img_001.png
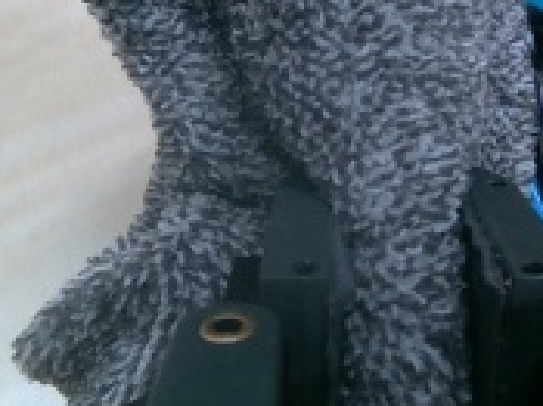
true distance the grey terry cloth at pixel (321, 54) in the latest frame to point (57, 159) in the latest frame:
0.14m.
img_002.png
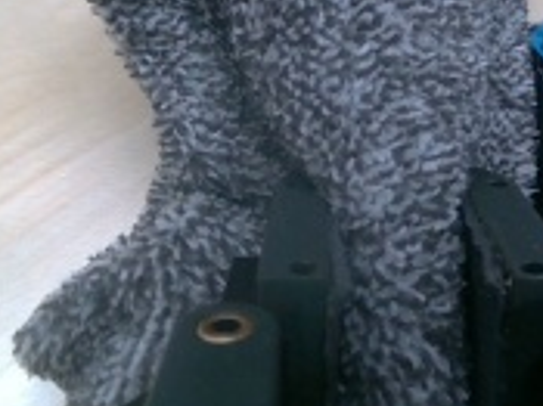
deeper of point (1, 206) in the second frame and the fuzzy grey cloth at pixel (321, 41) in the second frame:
Point (1, 206) in the second frame.
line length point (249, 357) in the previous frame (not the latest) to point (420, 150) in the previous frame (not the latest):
0.03m.
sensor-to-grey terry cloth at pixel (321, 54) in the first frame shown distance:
0.08m.
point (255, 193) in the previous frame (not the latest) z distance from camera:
0.09m.
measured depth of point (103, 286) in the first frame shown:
0.09m.
